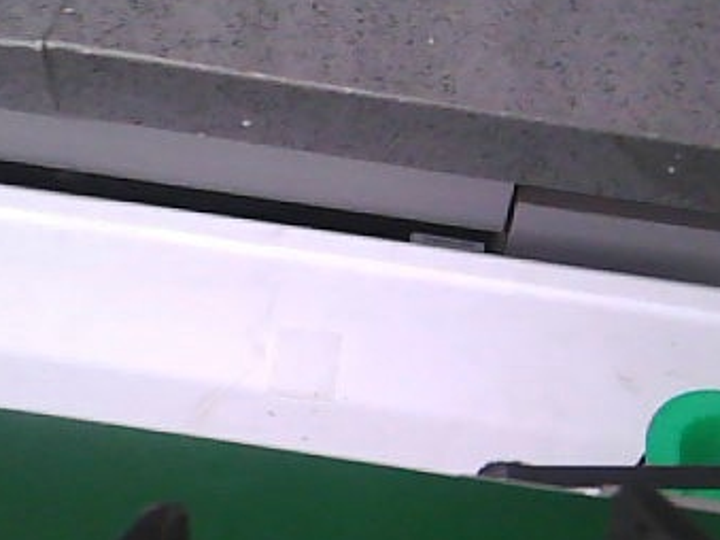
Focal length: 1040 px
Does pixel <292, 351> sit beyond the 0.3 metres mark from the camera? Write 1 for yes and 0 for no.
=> 1
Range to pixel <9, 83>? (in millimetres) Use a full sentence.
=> Pixel <9, 83> lies at roughly 481 millimetres from the camera.
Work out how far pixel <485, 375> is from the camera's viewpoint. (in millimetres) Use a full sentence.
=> From the viewpoint of this photo, pixel <485, 375> is 481 millimetres away.
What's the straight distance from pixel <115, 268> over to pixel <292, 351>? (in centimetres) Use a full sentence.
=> distance from pixel <115, 268> to pixel <292, 351> is roughly 9.7 centimetres
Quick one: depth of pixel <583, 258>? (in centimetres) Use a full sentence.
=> Looking through the camera, pixel <583, 258> is about 54.1 centimetres away.
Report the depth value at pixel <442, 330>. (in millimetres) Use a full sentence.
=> The camera is separated from pixel <442, 330> by 498 millimetres.
